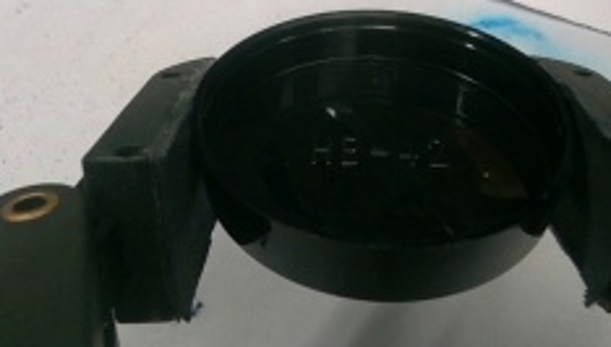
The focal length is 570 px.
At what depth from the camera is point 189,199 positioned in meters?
0.087

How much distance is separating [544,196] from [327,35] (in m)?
0.049

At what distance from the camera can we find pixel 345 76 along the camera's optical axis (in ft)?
0.356

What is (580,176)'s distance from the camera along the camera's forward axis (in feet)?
0.282

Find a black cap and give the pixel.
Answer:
(382, 150)

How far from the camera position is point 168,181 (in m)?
0.078

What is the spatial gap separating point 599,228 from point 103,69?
0.506 ft

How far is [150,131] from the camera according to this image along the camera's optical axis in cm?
8.1

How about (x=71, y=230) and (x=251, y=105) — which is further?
(x=251, y=105)

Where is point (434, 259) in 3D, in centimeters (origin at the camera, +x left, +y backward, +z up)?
(-1.7, -7.4, -1.1)

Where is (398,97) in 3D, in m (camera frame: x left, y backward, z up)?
(-0.018, -0.107, 0.015)

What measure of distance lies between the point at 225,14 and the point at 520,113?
0.391 feet

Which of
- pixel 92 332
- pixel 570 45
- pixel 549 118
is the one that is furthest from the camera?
pixel 570 45

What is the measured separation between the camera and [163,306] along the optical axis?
82 mm

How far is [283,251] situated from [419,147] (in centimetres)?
3.5

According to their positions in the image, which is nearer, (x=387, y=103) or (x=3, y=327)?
(x=3, y=327)

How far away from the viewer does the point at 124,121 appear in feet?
0.278

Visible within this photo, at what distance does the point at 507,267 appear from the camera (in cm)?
8.1
